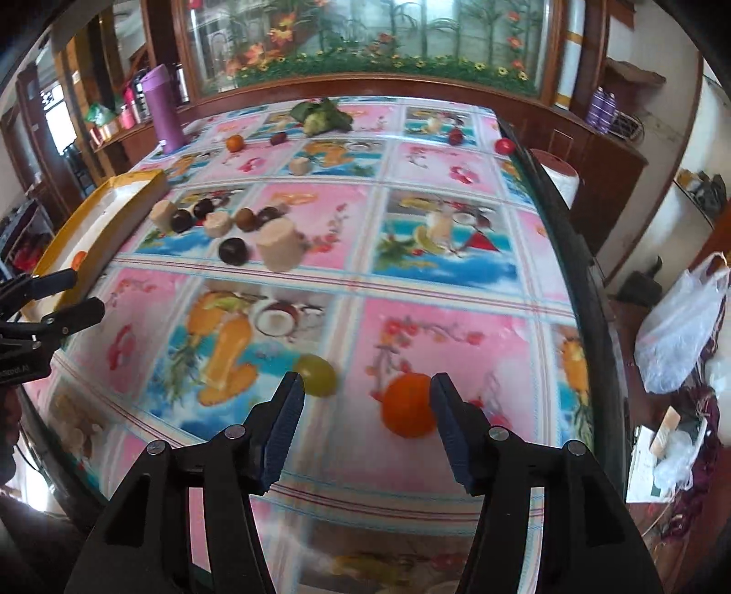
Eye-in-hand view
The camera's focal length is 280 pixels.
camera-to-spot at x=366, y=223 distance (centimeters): 25
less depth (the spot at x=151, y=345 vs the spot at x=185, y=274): spot at x=151, y=345
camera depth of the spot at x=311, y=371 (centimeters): 15
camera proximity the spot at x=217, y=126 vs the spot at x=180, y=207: spot at x=180, y=207
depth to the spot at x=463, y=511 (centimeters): 11
